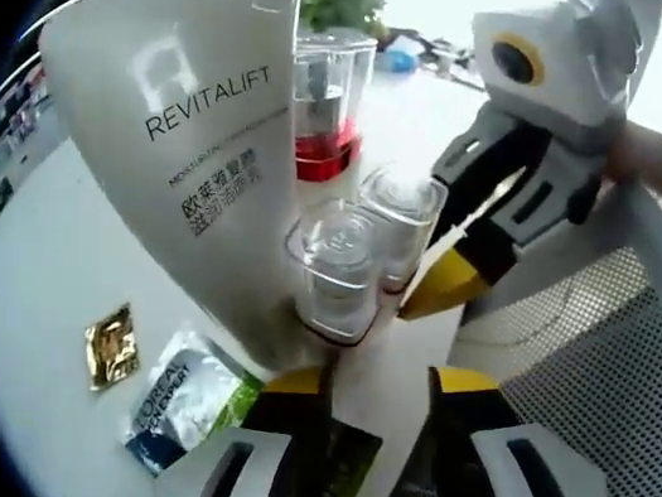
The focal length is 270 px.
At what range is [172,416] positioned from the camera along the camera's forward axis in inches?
5.06

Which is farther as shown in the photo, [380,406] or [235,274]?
[380,406]

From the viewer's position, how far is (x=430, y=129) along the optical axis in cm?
39.5

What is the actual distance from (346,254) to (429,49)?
1.173 meters

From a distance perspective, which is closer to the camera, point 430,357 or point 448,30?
point 430,357

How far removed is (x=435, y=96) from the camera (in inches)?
21.35

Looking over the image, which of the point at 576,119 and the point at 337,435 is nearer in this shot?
the point at 576,119

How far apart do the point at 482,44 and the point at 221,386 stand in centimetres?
24.0

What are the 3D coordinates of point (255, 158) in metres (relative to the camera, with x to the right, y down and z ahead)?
(-0.018, -0.020, 0.057)

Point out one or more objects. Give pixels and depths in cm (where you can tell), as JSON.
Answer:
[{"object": "potted plant", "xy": [346, 0]}, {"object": "grey mesh chair", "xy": [597, 372]}, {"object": "dark green sachet", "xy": [338, 473], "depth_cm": 11.4}, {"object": "held bottle", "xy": [402, 211], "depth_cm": 8.3}, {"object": "white REVITALIFT tube", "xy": [192, 158], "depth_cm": 4.3}, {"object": "gold sachet", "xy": [111, 347]}]

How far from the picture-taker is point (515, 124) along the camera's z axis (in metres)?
0.109

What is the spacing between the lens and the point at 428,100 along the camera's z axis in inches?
20.12

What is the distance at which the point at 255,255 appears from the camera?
6.8 centimetres

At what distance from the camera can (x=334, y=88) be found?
7.8 centimetres

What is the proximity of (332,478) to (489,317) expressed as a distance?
16.7 cm

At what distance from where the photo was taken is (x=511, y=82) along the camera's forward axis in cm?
8.6

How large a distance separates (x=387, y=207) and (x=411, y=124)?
38.9 centimetres

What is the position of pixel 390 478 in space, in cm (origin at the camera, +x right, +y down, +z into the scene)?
(2.9, 13.6, 11.2)
